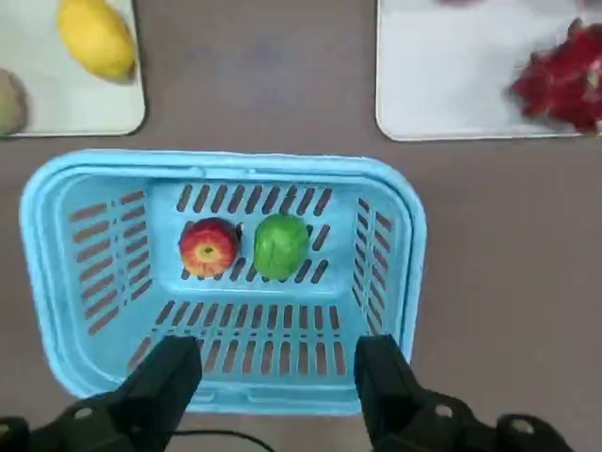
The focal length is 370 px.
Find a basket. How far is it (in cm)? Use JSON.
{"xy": [105, 214], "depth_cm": 36.4}
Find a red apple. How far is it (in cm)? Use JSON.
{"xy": [210, 244], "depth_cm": 41.6}
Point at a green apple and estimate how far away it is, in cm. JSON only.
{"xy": [280, 235], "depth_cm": 40.8}
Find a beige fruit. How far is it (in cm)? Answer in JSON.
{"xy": [17, 118], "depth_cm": 41.6}
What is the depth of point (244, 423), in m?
0.55
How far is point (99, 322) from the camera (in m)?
0.36
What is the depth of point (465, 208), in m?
0.46
